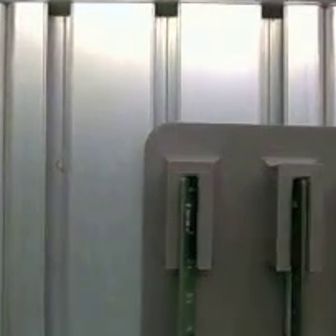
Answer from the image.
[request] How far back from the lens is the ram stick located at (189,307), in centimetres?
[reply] 21.6 centimetres
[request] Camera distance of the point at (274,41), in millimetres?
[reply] 245 millimetres
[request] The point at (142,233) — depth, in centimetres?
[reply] 23.8 centimetres
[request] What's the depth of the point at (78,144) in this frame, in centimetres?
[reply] 24.1 centimetres
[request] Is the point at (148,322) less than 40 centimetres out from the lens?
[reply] yep
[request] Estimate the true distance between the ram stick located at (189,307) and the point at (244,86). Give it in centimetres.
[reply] 8.3 centimetres
